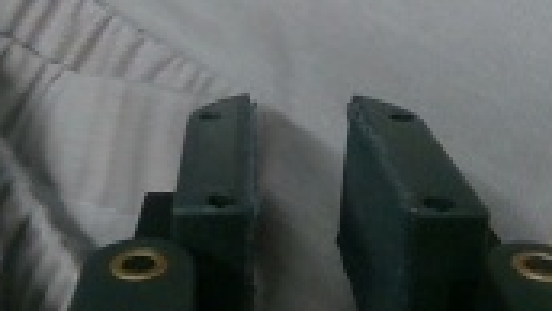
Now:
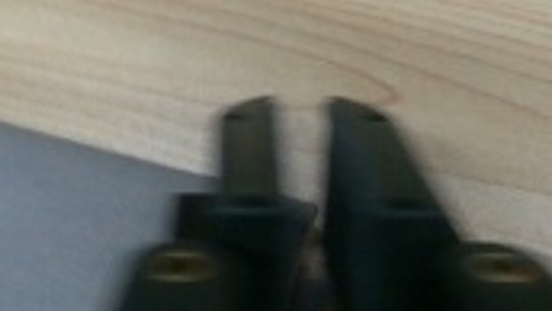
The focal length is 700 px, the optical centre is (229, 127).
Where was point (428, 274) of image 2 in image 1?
on the gripper
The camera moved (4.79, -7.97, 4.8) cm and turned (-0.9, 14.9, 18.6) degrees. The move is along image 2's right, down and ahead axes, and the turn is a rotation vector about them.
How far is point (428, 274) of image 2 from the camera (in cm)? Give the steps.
Same point in image 1: it moves with the camera, so can't triangulate
Estimated depth ≈ 7.6 cm
